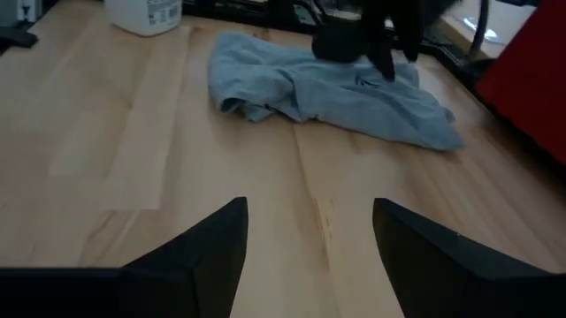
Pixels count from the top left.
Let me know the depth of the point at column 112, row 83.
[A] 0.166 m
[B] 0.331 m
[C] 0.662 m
B
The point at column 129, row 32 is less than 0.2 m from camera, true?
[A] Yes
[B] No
B
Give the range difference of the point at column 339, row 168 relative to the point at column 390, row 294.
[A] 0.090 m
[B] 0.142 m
A
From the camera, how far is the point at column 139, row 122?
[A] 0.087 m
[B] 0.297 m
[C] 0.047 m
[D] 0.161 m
B
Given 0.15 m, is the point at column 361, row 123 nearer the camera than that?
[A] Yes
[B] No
B
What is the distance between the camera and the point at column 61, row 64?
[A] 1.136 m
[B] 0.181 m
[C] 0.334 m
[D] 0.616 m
C
